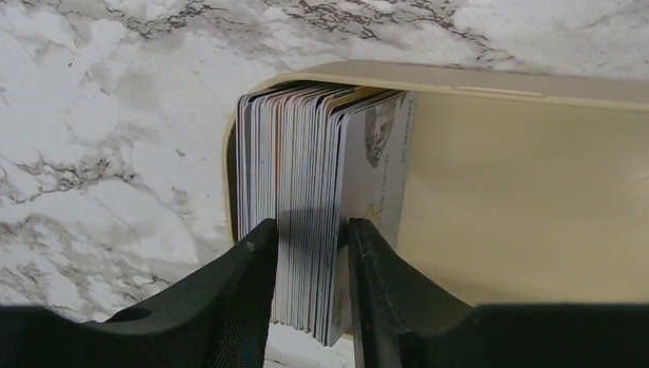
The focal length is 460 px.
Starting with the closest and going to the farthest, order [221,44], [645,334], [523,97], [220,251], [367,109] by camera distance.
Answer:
[645,334]
[367,109]
[523,97]
[221,44]
[220,251]

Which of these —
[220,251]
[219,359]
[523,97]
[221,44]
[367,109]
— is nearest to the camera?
[219,359]

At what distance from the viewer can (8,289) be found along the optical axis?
35.9 centimetres

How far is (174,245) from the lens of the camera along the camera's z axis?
26.5 centimetres

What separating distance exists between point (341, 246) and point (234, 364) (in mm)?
71

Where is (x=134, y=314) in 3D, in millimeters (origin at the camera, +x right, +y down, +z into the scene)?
(-30, 21, 74)

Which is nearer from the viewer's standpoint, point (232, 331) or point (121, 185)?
point (232, 331)

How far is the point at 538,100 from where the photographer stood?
156 mm

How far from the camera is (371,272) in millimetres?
97

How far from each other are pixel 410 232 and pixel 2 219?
29.5cm

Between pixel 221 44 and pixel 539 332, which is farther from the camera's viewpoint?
pixel 221 44

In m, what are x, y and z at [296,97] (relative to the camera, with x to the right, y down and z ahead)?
(-0.008, -0.026, 0.134)

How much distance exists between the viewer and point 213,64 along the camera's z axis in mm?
211

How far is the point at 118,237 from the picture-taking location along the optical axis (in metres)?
0.282

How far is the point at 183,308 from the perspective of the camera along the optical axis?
0.077 metres

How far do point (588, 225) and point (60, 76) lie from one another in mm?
271

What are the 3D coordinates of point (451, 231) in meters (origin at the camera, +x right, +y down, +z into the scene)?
(0.054, 0.020, 0.192)

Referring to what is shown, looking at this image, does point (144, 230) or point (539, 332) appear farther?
point (144, 230)

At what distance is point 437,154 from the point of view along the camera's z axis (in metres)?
0.183

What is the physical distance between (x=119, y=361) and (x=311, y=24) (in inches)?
6.42

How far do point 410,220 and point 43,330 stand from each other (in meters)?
0.174

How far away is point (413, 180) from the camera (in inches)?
7.53

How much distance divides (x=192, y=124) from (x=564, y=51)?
0.547ft
